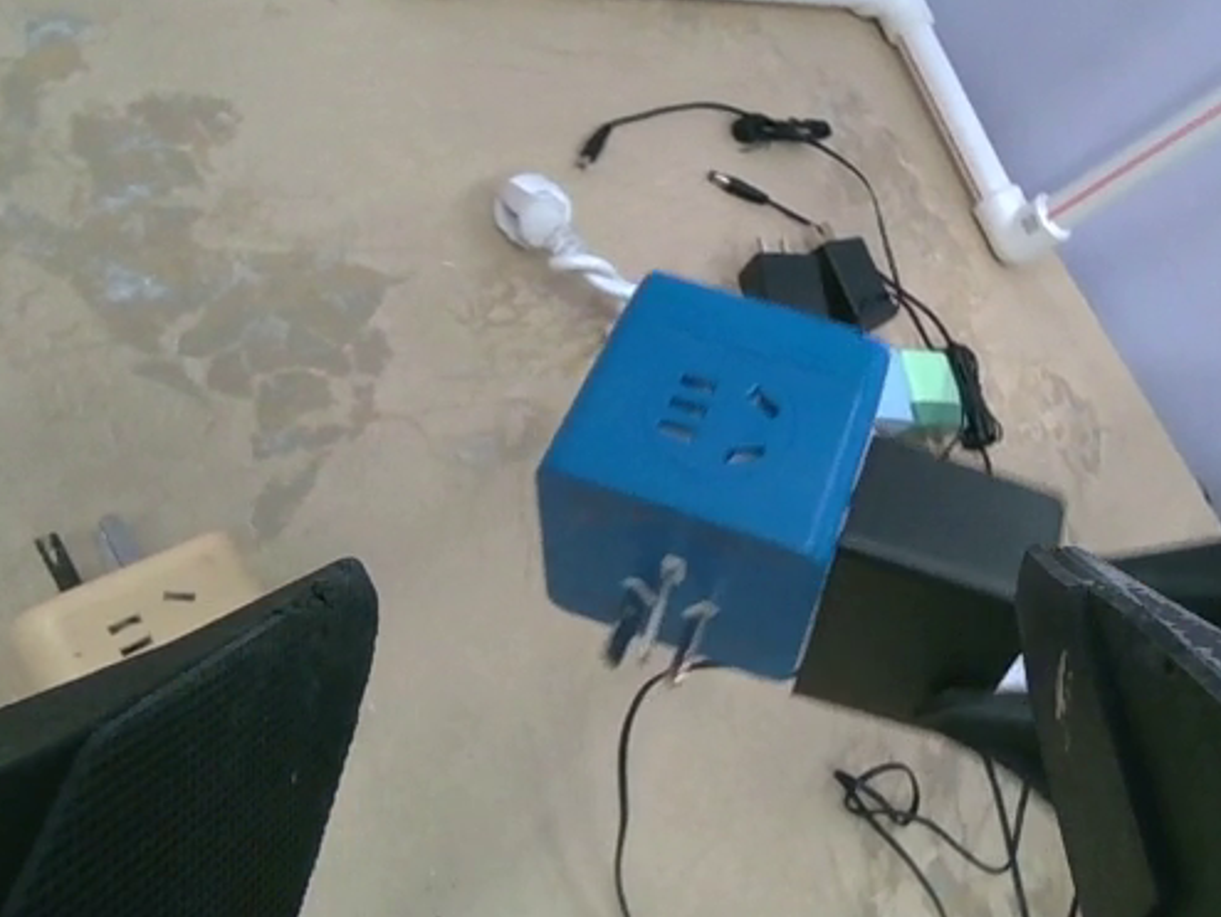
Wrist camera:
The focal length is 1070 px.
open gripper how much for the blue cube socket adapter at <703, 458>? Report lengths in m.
0.057
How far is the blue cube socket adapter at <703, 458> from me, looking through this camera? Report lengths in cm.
20.6
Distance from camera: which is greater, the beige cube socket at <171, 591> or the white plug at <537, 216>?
white plug
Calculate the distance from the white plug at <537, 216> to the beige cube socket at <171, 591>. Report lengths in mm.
211
